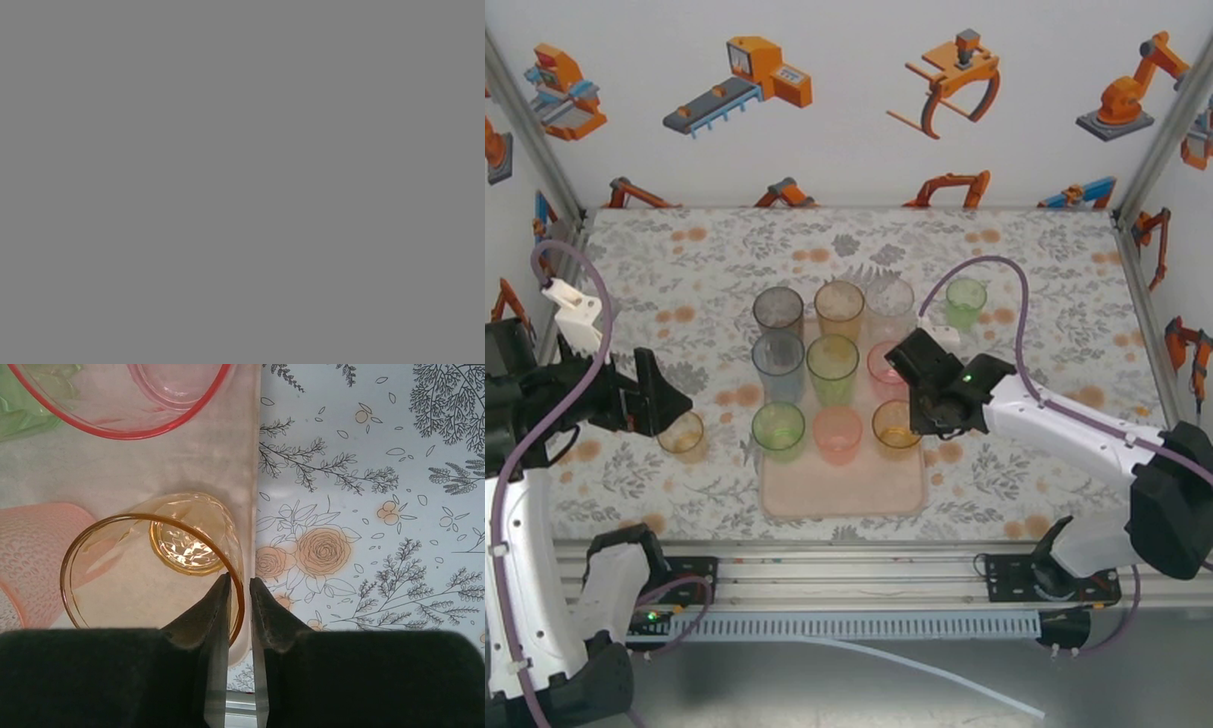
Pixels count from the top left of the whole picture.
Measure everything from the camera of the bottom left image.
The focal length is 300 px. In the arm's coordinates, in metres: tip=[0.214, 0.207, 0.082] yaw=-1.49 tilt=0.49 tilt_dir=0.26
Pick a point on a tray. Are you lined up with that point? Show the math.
Tray: at (153, 470)
Where the gripper would land: (251, 537)
Error right in the image ≈ -0.068 m
Error up in the image ≈ 0.045 m
Image right, in the arm's axes = (cos(yaw), sin(yaw)) = (cos(-1.49), sin(-1.49)) = (0.081, -0.997)
Image up, in the arm's axes = (-sin(yaw), cos(yaw)) = (0.997, 0.081)
Move = error right × image right + error up × image up = -0.068 × (0.081, -0.997) + 0.045 × (0.997, 0.081) = (0.039, 0.071) m
Target = tip + move = (0.214, 0.207) + (0.039, 0.071) = (0.253, 0.278) m
Length of the move = √(0.039² + 0.071²) = 0.081 m
Lined up (within 0.02 m)? 0.081 ≥ 0.02, so no
